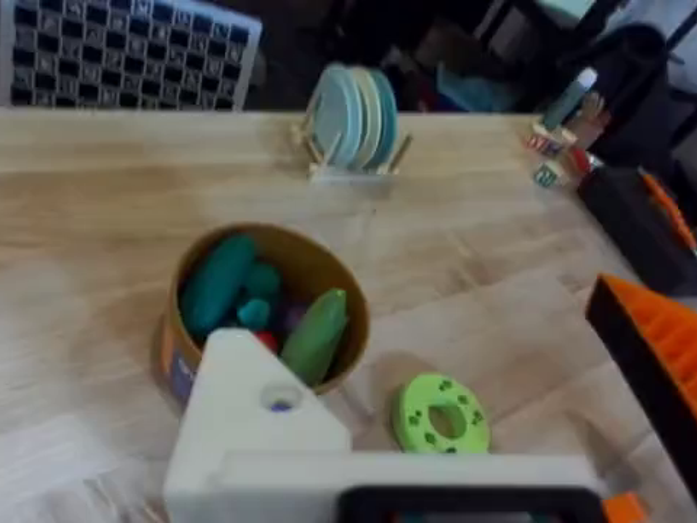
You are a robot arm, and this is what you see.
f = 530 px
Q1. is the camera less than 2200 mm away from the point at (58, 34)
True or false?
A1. True.

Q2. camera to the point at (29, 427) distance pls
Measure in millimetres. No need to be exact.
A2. 333 mm.

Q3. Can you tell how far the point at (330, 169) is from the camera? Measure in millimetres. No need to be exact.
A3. 616 mm.

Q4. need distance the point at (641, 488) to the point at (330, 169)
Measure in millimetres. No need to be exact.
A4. 464 mm.

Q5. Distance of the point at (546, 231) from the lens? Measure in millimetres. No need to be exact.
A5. 762 mm.

